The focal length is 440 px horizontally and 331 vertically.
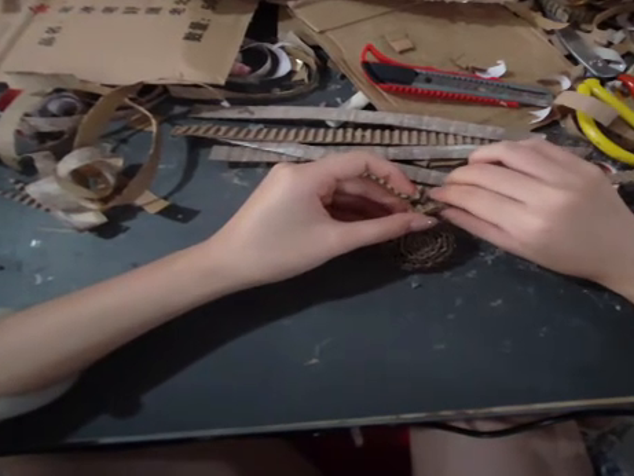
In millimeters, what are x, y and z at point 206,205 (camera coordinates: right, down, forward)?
(-67, -30, 306)

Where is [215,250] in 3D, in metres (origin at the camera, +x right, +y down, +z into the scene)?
(-0.046, 0.006, 0.232)

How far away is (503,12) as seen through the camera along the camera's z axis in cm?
30.3

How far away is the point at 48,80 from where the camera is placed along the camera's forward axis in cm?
30.9

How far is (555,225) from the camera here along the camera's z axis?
0.593ft

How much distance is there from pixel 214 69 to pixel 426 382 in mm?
291

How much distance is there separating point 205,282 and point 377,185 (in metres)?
0.106

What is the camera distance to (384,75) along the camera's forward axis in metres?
0.279

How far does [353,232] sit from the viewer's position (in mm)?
230

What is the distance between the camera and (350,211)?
26.2 cm

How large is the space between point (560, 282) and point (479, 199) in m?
0.109

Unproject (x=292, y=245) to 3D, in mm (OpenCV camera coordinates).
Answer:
(-10, 4, 226)

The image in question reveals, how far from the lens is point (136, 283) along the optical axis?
0.238 metres

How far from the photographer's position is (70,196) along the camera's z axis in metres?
0.285

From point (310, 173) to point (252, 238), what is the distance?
4.9cm

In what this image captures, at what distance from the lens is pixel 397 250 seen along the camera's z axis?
0.255 meters

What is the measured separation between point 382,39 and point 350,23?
0.102 ft
